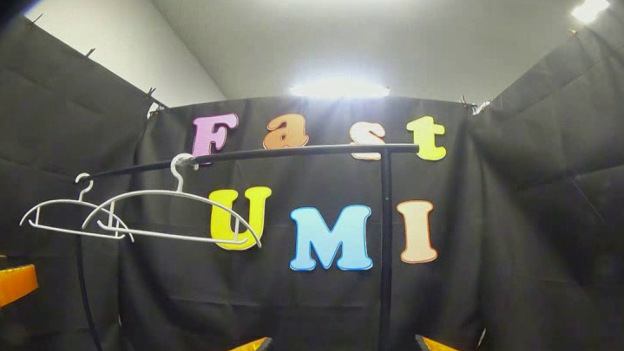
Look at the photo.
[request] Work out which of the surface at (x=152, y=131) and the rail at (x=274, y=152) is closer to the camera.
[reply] the rail at (x=274, y=152)
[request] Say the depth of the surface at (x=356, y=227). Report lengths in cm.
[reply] Looks like 102.0 centimetres.
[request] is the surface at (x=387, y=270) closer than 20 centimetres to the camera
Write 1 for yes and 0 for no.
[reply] 0
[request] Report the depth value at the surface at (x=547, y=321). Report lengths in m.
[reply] Depth: 0.442 metres.
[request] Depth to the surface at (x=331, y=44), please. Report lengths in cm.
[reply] Depth: 245.2 centimetres.
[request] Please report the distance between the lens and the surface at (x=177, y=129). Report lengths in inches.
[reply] Roughly 55.5 inches.
